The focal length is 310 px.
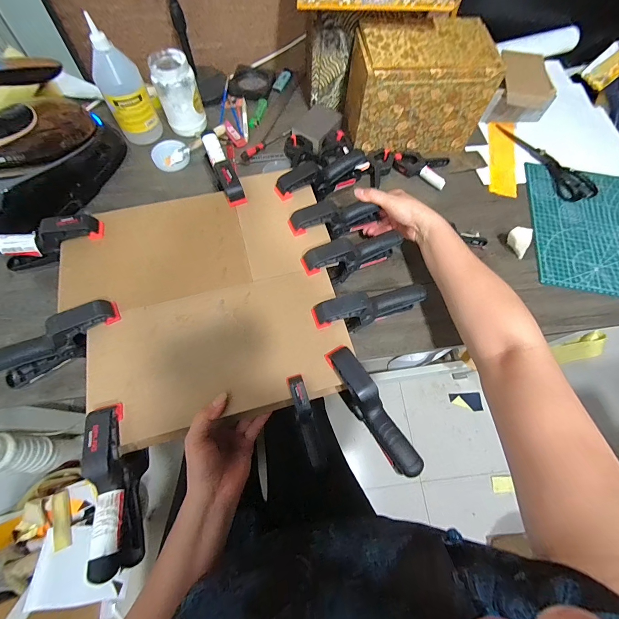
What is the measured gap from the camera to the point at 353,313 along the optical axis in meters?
0.413

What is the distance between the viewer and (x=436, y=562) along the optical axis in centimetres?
23.1

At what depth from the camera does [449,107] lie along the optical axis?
0.569 m

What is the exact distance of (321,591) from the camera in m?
0.234

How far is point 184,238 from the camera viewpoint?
471 mm

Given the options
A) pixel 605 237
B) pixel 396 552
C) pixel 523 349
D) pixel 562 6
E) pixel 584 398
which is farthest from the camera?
pixel 584 398

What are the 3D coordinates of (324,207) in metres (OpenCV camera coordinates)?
(0.024, -0.158, 0.476)

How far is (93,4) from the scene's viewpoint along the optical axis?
61.3 cm

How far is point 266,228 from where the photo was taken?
0.478 meters

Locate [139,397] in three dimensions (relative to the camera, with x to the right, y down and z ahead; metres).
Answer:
(-0.207, 0.106, 0.374)

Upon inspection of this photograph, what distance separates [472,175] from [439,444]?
2.947ft

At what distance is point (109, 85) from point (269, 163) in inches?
11.54

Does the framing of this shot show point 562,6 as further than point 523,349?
Yes

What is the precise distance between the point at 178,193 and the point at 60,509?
0.817 metres

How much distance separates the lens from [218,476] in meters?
0.348

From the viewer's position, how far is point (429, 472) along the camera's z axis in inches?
41.80

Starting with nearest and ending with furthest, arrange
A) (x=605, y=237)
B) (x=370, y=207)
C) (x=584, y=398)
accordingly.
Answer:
(x=370, y=207) < (x=605, y=237) < (x=584, y=398)

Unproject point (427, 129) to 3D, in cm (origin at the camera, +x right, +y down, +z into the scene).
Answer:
(23.1, -35.2, 60.2)

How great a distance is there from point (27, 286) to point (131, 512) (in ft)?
1.336

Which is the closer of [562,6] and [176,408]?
[176,408]

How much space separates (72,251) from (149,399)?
255mm

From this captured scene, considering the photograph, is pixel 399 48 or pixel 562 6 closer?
pixel 399 48

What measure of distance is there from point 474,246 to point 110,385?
0.610 meters
